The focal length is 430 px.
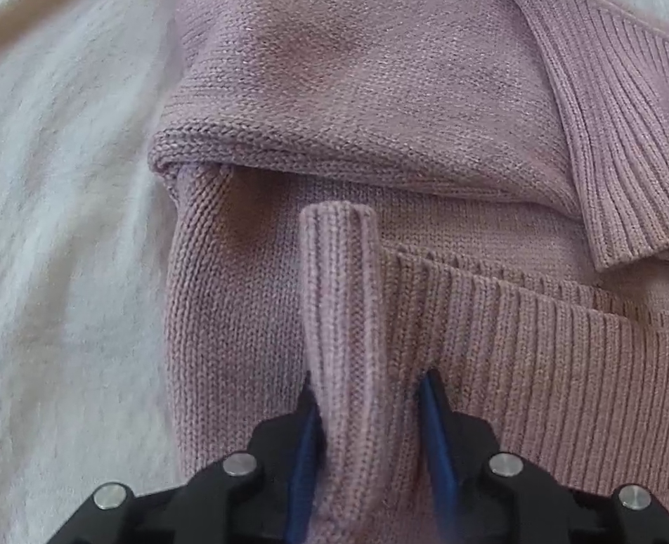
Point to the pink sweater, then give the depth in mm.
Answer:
[371, 101], 133 mm

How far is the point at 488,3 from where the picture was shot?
159 millimetres

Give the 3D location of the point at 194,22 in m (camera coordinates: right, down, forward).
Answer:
(-0.050, -0.085, 0.125)

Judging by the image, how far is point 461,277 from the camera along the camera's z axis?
0.423 feet

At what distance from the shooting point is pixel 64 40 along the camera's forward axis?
0.12 meters

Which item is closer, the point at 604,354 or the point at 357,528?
the point at 357,528

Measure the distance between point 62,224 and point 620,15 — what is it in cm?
26.8

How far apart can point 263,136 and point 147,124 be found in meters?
0.05

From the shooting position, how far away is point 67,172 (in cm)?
11.7

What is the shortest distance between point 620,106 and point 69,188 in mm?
216

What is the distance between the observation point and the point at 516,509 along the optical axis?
0.06 metres

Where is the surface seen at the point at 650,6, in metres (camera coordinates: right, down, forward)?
(0.219, -0.194, 0.202)

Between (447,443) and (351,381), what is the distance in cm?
2.7

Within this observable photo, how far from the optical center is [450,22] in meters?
0.15

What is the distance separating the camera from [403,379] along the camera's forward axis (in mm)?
120

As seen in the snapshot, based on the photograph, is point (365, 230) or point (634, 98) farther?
point (634, 98)

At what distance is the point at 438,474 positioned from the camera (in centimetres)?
8.2

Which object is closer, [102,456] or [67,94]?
[102,456]
